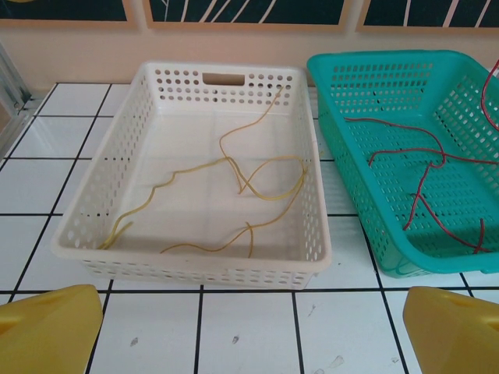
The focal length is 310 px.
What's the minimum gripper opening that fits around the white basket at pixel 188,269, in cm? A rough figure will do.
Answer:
Somewhere near 25 centimeters.
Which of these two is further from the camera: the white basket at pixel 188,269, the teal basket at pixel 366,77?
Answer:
The more distant is the teal basket.
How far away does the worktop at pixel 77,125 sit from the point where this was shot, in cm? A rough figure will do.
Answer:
The worktop at pixel 77,125 sits about 50 centimeters away.
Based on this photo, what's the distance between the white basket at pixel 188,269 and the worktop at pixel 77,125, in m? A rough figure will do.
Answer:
Somewhere around 0.36 meters.
